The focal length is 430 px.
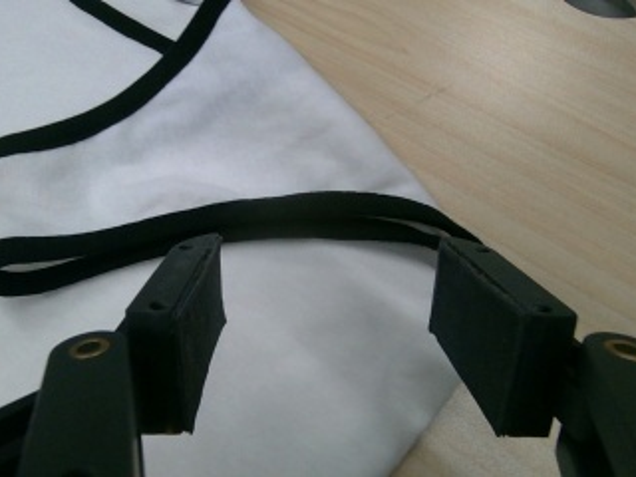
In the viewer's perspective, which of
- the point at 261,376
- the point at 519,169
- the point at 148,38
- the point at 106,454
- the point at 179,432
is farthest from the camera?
the point at 148,38

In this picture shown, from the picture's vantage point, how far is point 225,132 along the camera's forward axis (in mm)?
168

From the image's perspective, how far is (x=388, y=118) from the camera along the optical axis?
17.2 cm

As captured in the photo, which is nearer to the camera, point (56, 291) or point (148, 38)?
point (56, 291)

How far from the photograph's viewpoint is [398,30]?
0.193 m

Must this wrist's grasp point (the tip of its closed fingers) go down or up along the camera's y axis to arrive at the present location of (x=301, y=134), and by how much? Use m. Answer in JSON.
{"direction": "up", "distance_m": 0.047}

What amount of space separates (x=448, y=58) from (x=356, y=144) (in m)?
0.060

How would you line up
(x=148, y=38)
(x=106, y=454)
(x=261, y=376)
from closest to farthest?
1. (x=106, y=454)
2. (x=261, y=376)
3. (x=148, y=38)

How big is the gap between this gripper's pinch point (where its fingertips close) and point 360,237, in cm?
3.8

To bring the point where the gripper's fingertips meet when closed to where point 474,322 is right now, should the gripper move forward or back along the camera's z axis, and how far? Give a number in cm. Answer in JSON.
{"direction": "back", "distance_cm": 2.8}

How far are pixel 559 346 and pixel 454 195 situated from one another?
3.68 inches

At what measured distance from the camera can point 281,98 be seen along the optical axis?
17.5 cm

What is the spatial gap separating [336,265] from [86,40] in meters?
0.154

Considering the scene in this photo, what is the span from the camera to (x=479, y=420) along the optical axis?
0.126 m

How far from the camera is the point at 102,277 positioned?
141 millimetres

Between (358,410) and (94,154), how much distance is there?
133 millimetres

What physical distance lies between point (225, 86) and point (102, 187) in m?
0.065

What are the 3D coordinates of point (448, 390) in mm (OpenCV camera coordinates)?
(38, 45, 129)

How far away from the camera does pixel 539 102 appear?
17.7 cm

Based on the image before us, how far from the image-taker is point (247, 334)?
0.134 m

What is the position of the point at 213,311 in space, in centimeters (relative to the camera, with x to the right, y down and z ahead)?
(-2.2, 1.5, 9.0)

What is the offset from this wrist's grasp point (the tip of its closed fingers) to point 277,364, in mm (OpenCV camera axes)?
(-13, 32, 18)

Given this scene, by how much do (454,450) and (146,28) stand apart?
20.4 centimetres

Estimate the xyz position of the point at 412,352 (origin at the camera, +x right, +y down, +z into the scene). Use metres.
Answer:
(0.028, 0.035, 0.134)

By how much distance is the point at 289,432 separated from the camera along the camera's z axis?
12.3 centimetres

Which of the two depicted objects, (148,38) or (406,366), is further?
(148,38)

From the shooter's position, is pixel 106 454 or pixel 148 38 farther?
pixel 148 38
